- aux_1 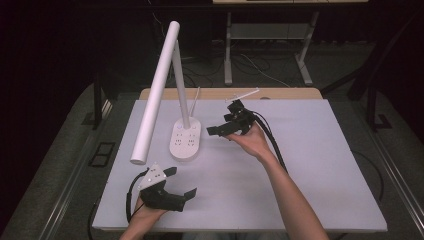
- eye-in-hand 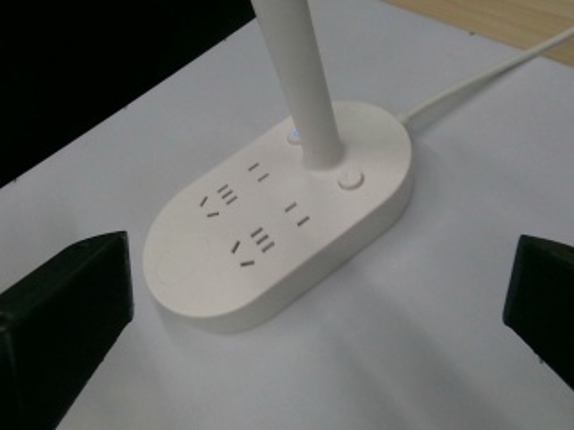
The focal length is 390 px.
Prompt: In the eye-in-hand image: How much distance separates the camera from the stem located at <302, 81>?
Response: 184 mm

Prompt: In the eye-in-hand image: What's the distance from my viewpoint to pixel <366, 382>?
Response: 192 mm

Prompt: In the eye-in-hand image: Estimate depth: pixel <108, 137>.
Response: 374 mm

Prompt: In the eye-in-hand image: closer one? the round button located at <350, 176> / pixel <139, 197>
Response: the round button located at <350, 176>

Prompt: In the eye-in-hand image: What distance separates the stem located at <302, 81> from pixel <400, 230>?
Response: 106 mm

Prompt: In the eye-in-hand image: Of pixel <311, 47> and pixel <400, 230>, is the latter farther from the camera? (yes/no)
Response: yes

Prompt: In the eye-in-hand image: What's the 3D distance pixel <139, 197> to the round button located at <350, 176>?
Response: 180 mm

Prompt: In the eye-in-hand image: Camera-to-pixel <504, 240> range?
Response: 212 mm

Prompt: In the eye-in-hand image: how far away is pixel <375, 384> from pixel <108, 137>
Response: 325 mm

